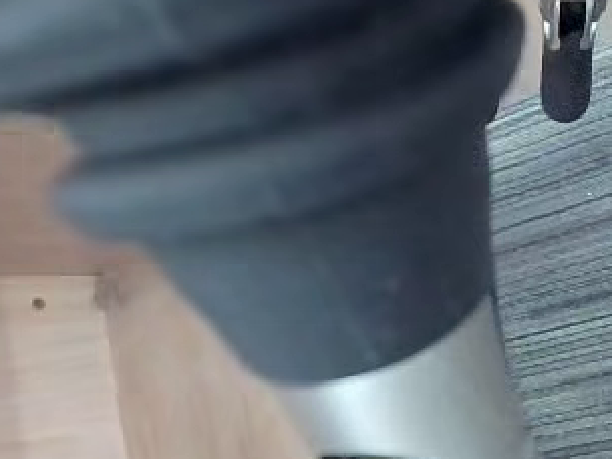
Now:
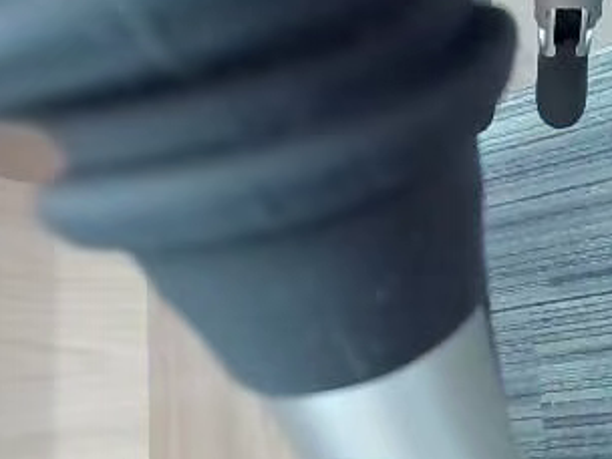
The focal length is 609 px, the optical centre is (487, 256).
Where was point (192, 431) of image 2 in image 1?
out of view
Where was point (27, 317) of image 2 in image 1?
out of view
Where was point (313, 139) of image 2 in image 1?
on the gripper
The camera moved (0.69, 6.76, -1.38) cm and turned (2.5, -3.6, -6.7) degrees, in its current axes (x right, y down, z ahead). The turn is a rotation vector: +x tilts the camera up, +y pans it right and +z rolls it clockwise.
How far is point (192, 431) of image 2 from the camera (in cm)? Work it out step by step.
Same point in image 1: out of view, so can't triangulate
Depth by eye ≈ 71.9 cm
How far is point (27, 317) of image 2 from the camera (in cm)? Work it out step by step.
Same point in image 1: out of view, so can't triangulate
Depth by eye ≈ 66.4 cm
